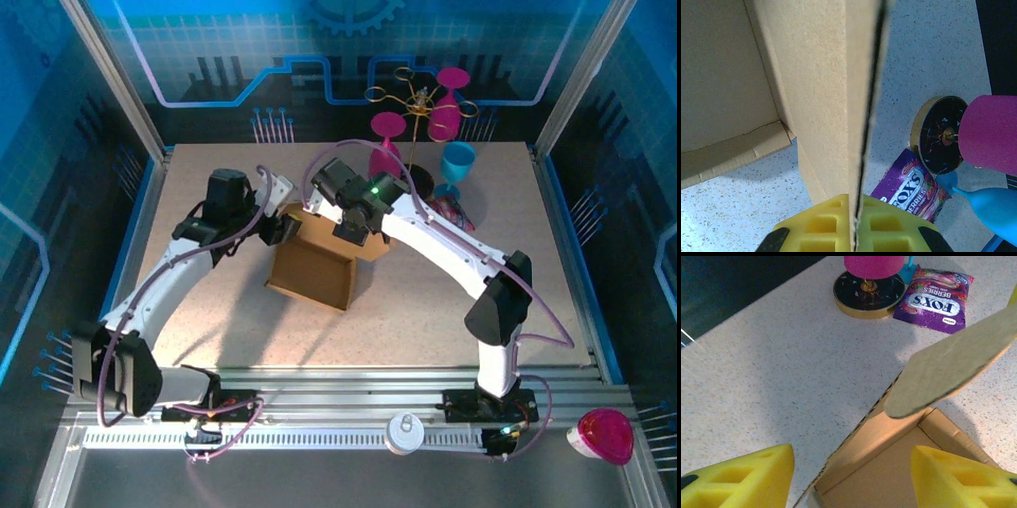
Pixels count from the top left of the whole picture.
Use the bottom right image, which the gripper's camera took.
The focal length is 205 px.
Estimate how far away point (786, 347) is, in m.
0.399
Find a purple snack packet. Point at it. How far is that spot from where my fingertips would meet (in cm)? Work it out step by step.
Where the fingertips would meet: pixel (851, 456), depth ≈ 9.3 cm
Purple snack packet: pixel (935, 300), depth ≈ 39.4 cm
Ahead = object depth - fingertip depth = 39.4 - 9.3 = 30.1 cm
Right of the fingertips ≈ 16.8 cm
Down from the fingertips ≈ -19.1 cm
Distance = √(ahead² + right² + down²) = √(30.1² + 16.8² + (-19.1)²) = 39.4 cm
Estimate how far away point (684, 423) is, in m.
0.336
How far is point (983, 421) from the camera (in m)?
0.308
